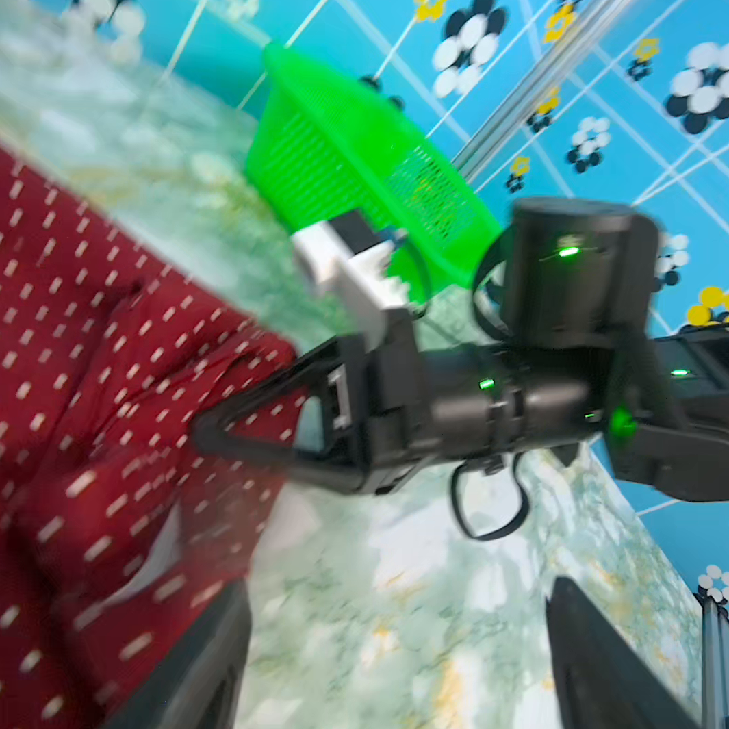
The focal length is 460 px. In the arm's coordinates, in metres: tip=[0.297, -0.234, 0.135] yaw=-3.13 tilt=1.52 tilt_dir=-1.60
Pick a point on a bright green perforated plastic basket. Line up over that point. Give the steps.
Bright green perforated plastic basket: pixel (339, 152)
Going straight down, the gripper lands: below the picture
Gap right in the picture ≈ -0.049 m
Gap up in the picture ≈ 0.353 m
Picture right, in the arm's axes = (cos(yaw), sin(yaw)) = (cos(-3.13), sin(-3.13)) = (-1.000, -0.012)
Picture up, in the arm's axes = (-sin(yaw), cos(yaw)) = (0.012, -1.000)
Move = gap right × picture right + gap up × picture up = -0.049 × (-1.000, -0.012) + 0.353 × (0.012, -1.000) = (0.053, -0.352) m
Target = tip + move = (0.297, -0.234) + (0.053, -0.352) = (0.350, -0.586) m
Length of the move = √(0.053² + (-0.352)²) = 0.356 m
Lined up to begin with (within 0.02 m)? 0.356 ≥ 0.02, so no
